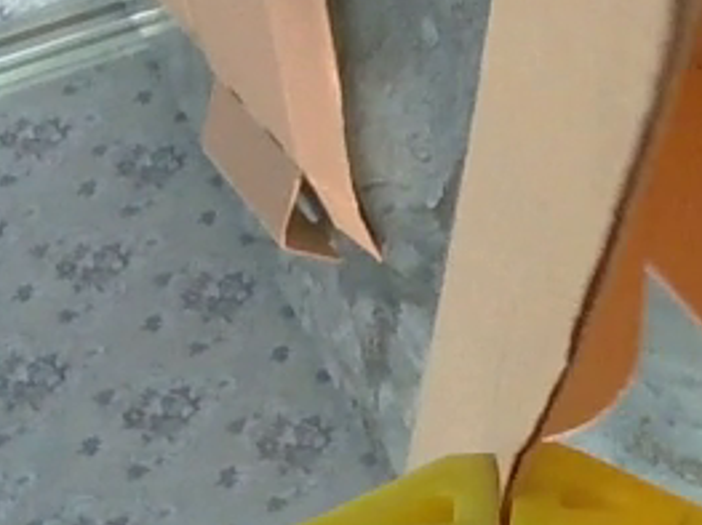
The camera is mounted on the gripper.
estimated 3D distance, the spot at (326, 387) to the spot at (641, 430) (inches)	15.8
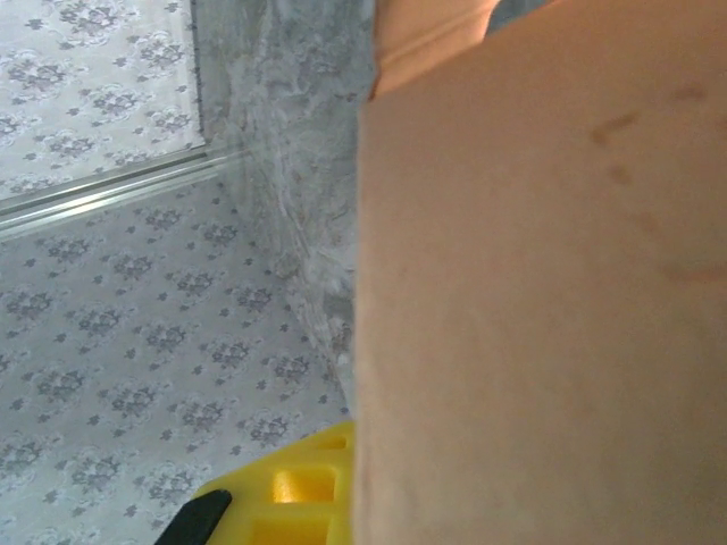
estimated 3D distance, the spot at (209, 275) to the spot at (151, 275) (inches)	3.1
